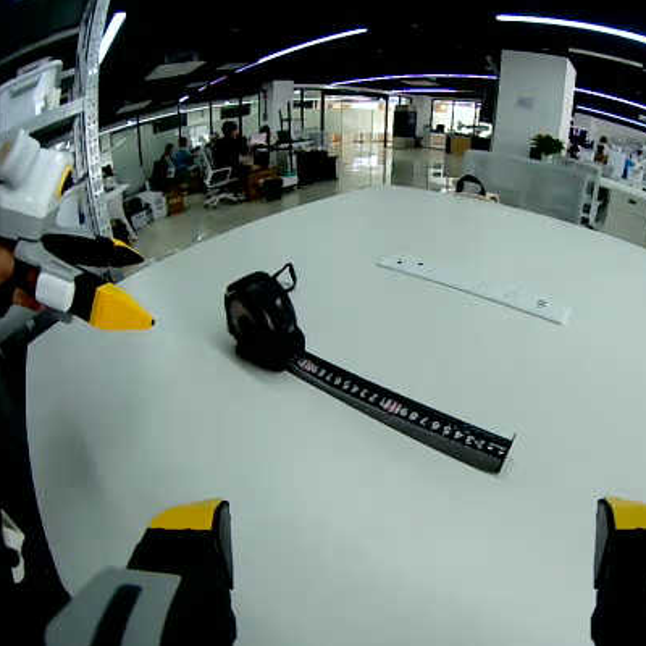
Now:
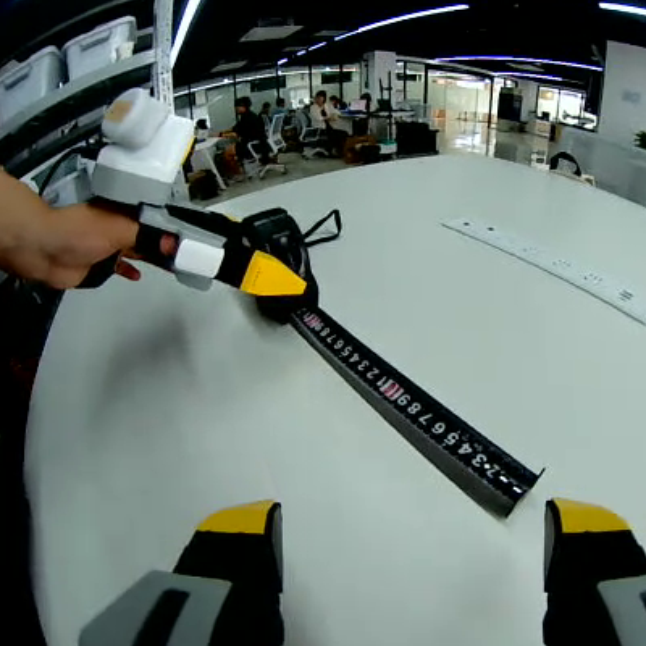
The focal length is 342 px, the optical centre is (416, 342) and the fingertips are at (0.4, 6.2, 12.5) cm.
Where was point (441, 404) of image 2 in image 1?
[432, 408]
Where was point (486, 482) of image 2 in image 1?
[480, 451]
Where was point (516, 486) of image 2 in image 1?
[499, 449]
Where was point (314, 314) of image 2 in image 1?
[306, 359]
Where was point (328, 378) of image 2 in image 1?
[333, 406]
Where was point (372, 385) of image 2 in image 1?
[376, 406]
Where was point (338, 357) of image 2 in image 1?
[340, 390]
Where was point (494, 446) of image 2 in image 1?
[478, 428]
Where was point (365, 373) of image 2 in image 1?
[368, 398]
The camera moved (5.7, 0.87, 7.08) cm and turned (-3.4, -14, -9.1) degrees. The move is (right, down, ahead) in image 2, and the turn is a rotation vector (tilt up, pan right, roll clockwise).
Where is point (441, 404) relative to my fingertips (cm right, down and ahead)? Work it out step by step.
In image 1: (432, 408)
Lens distortion: small
With the camera's turn undone = (432, 408) rotated by (3.4, 14, 9.1) degrees = (508, 398)
Parallax in x = 508 - 441 = 67 px
Pixels from centre = 508 - 416 = 92 px
Depth = (focal length * move right - pixels from centre * move ahead) / parallax = (342 * 5.7 - 92 * 7.08) / 67 = (1949.4 - 651.36) / 67 = 1298.04 / 67 = 19.4 cm
Right of the camera = (x - centre x) * depth / focal length = (441 - 416) * 19.4 / 342 = 1.4 cm
Down from the camera = (y - centre y) * depth / focal length = (404 - 342) * 19.4 / 342 = 3.5 cm
Offset = (right, down, depth) - fingertips = (1.4, 3.5, 19.4) - (0.4, 6.2, 12.5) = (1.0, -2.7, 6.9) cm
Between the fingers? no
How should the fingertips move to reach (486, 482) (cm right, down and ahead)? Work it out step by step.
In image 1: (480, 451)
Lens distortion: small
With the camera's turn undone = (480, 451) rotated by (3.4, 14, 9.1) degrees = (552, 452)
Parallax in x = 552 - 486 = 66 px
Pixels from centre = 552 - 416 = 136 px
Depth = (focal length * move right - pixels from centre * move ahead) / parallax = (342 * 5.7 - 136 * 7.08) / 66 = (1949.4 - 962.88) / 66 = 986.52 / 66 = 14.9 cm
Right of the camera: about 3.3 cm
Down from the camera: about 6.6 cm
Offset = (right, down, depth) - fingertips = (3.3, 6.6, 14.9) - (0.4, 6.2, 12.5) = (2.9, 0.4, 2.4) cm
Between the fingers? no
